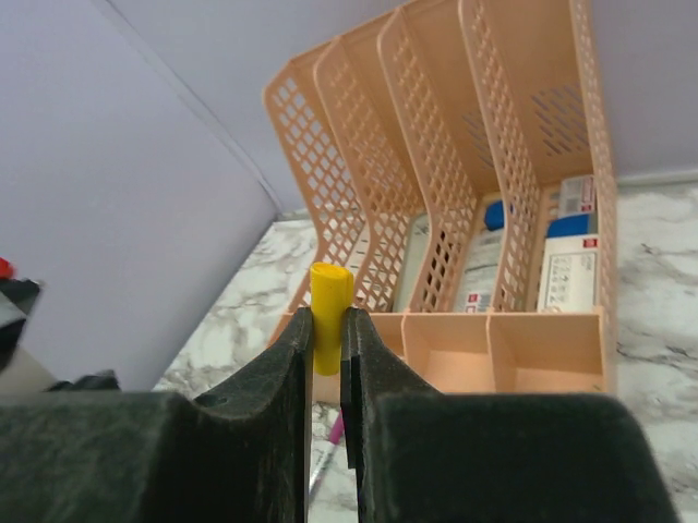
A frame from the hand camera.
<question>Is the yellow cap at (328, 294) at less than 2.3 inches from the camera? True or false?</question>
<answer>False</answer>
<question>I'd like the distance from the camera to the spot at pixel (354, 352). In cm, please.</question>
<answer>10.1 centimetres</answer>
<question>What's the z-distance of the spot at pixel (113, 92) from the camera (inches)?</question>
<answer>26.6 inches</answer>
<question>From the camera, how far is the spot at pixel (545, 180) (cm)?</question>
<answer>52.9 centimetres</answer>
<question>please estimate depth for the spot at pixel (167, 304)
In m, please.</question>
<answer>0.747 metres</answer>
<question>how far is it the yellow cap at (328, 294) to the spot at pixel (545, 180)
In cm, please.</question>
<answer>47.8 centimetres</answer>
